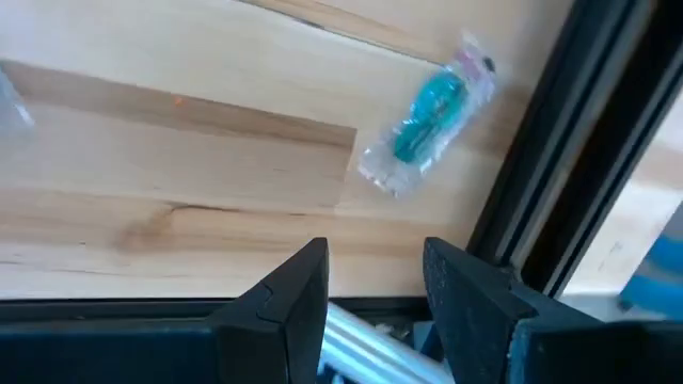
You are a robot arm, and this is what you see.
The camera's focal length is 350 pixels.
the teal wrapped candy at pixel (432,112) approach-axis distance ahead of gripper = 2.5in
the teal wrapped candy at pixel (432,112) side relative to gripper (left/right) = right
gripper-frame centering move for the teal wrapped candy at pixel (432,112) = 1.1in to the right, 1.3in up
